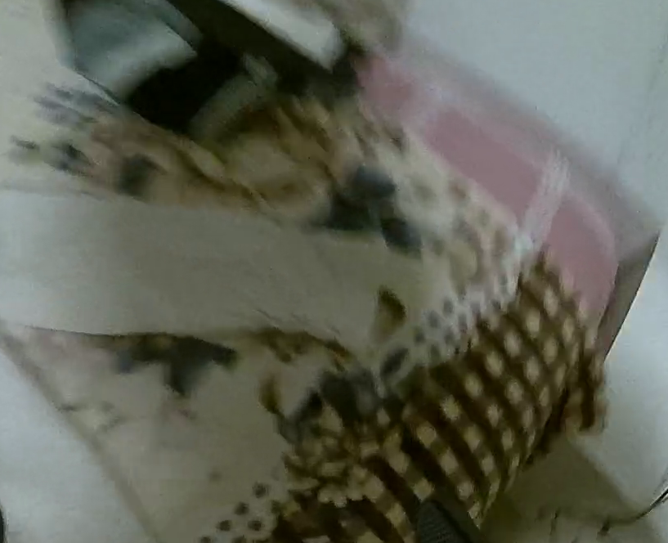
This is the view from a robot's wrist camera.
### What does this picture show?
A blurry close view of cream fabric with dark printed motifs, a pale band across it and a brown checked section, next to a pink panel and white surfaces.

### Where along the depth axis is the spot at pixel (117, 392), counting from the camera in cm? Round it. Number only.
33

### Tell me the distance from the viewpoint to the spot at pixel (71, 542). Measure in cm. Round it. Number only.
28

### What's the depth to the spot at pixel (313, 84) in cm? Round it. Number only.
44

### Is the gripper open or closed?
It can't be told from this photo, because the gripper's jaws aren't clearly visible.

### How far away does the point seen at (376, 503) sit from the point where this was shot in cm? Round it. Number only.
31

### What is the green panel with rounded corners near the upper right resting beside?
The panel is pink, not green; it's beside patterned fabric.

